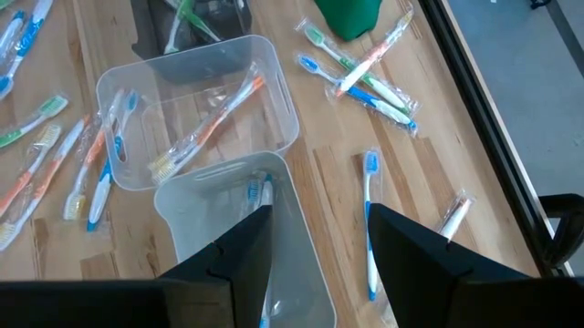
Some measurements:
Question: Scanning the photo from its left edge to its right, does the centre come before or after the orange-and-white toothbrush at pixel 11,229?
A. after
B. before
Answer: A

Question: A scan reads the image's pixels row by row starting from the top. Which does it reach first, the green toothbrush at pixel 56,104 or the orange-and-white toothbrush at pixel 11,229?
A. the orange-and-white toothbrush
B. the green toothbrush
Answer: B

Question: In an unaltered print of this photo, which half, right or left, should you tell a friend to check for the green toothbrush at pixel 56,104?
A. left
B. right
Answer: A

